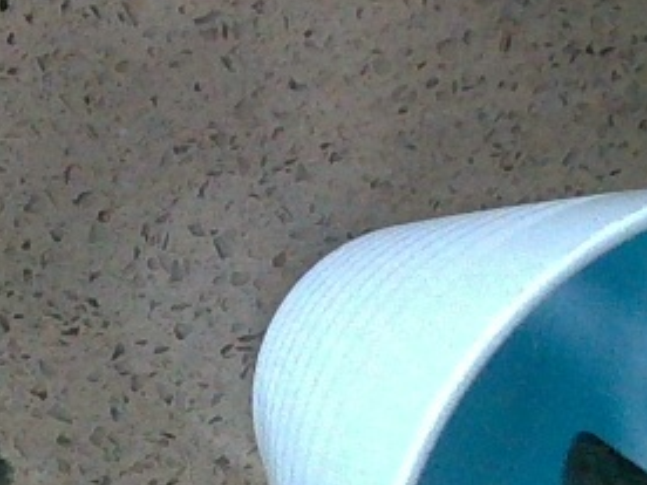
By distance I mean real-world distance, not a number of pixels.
From the spot at pixel <85, 219> to the spot at pixel <254, 469> it is 5 centimeters.
The depth of the spot at pixel <106, 270> is 15 centimeters.
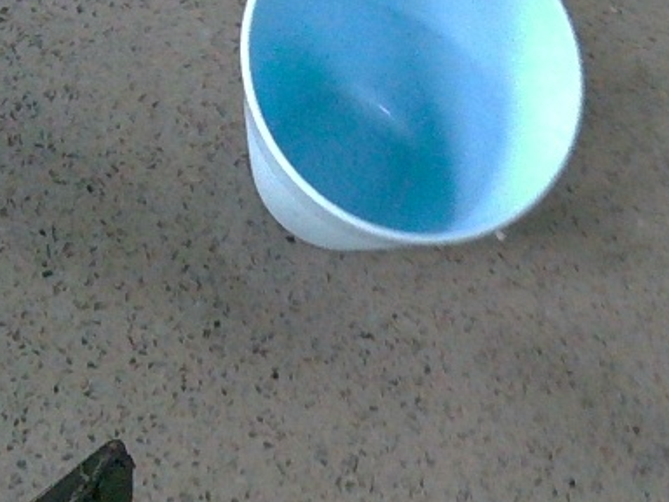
From the spot at pixel <626, 60> to the spot at pixel <148, 407> it is 21 centimeters.
The depth of the spot at pixel <626, 60> is 27 centimeters.
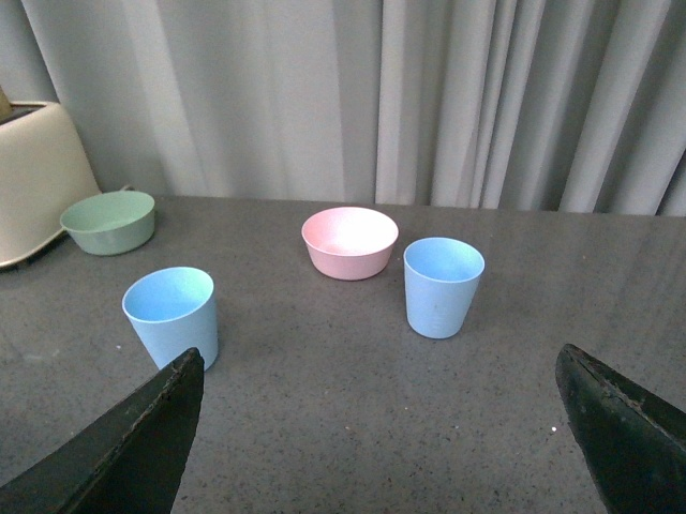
From the spot at pixel <507, 297> to the spot at pixel <28, 275> it is 59 centimeters.
The depth of the spot at pixel <58, 105> is 63 centimeters.
